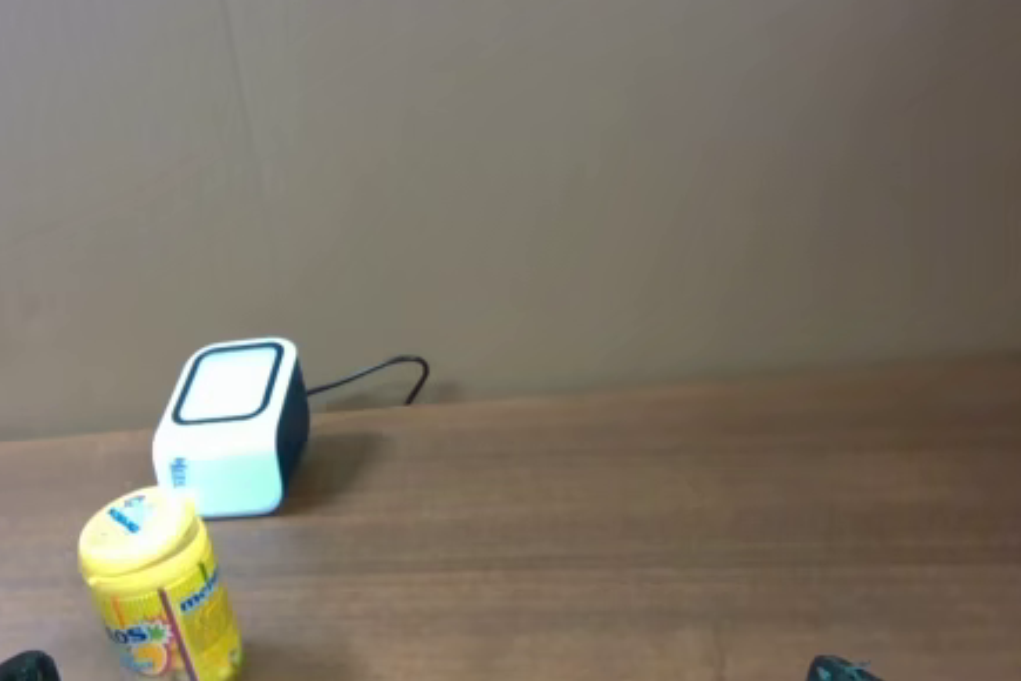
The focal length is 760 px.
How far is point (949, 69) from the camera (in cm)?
50.0
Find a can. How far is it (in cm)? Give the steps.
Position in the image: (149, 567)
Endpoints: (104, 624), (220, 577)
Size in pixels = √((220 - 104)² + (624 - 577)²) = 125 px
Actual size ≈ 5.3 cm
Distance = focal length × actual size / size in pixels = 760 × 5.3 / 125 = 32.2 cm
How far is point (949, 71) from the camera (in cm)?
50.0
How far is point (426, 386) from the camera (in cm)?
65.6
